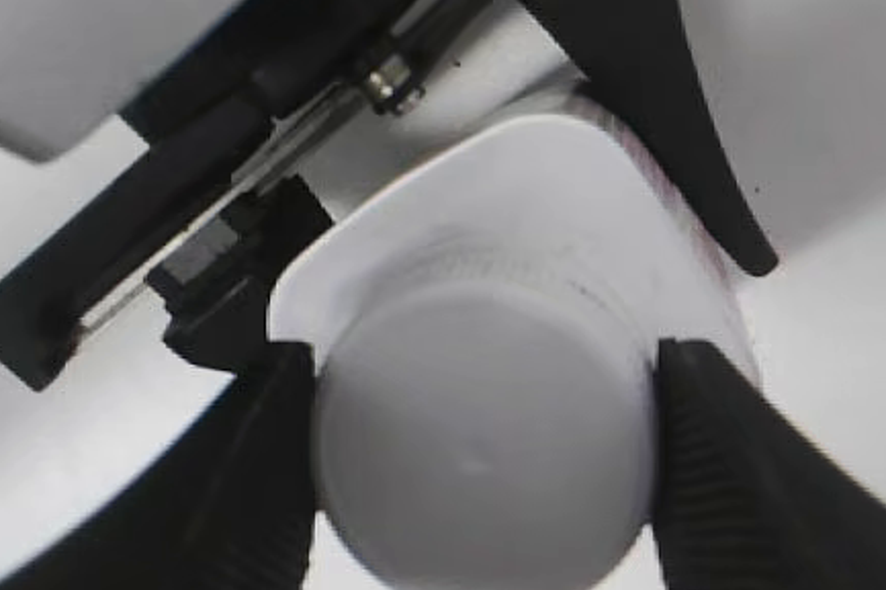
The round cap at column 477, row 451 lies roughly two centimetres from the fingertips.
